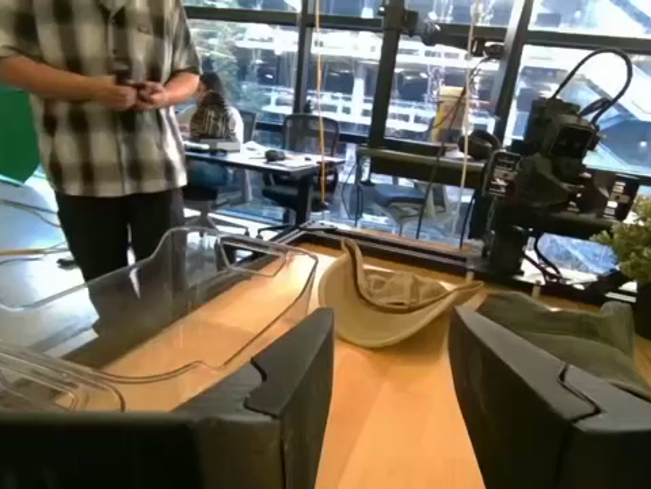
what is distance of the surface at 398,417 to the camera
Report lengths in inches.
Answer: 15 in, roughly.
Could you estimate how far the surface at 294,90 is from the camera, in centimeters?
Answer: About 350 cm from the camera.
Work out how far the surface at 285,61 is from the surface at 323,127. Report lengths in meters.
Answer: Roughly 0.59 m in a straight line.
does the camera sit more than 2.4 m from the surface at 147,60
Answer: nope
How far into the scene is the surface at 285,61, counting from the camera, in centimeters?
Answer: Close to 347 cm.
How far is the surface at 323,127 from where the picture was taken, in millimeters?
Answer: 3475 mm or so.
